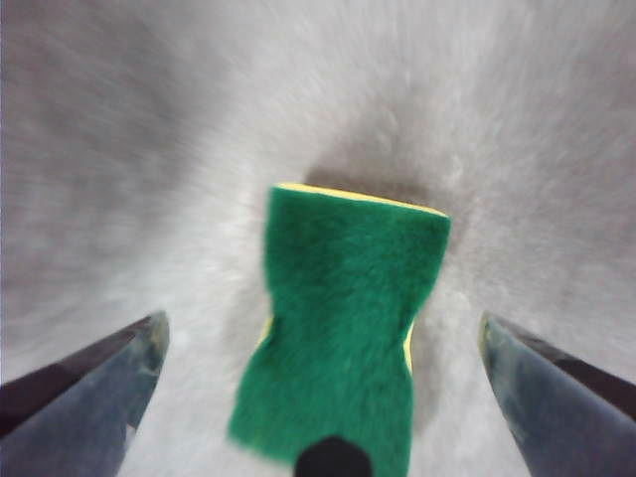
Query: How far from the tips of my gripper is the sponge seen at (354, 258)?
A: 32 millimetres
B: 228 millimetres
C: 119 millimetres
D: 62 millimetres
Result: A: 32 millimetres
